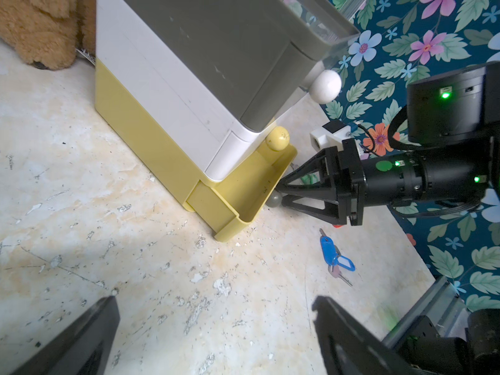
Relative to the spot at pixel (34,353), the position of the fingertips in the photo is higher.
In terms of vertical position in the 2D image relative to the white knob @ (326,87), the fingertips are further down.
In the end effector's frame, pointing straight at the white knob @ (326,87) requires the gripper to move up.
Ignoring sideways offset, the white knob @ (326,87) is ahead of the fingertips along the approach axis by 15.6 centimetres.
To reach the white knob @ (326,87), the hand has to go right.
